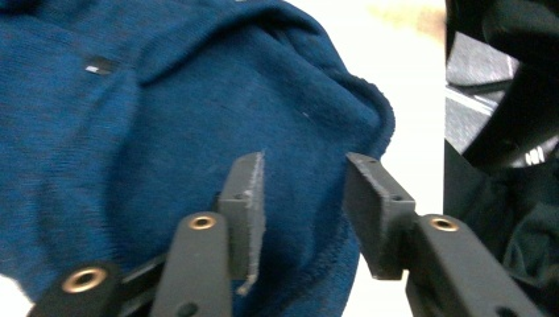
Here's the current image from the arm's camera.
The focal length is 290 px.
Need the camera-distance difference: the point at (263, 64) minus the blue sweater @ (198, 132). Answer in a sentence.
=> Behind the blue sweater @ (198, 132), at a greater camera distance, sits the point at (263, 64), by 2.9 centimeters.
I'm wondering how far the point at (67, 110) is from the blue sweater @ (198, 132). Answer in a sentence.
=> As the crow flies, the blue sweater @ (198, 132) to the point at (67, 110) is 6.3 centimeters.
what depth is the point at (463, 89) at
Answer in a sentence.
=> The image puts the point at (463, 89) at a depth of 130.3 centimeters.
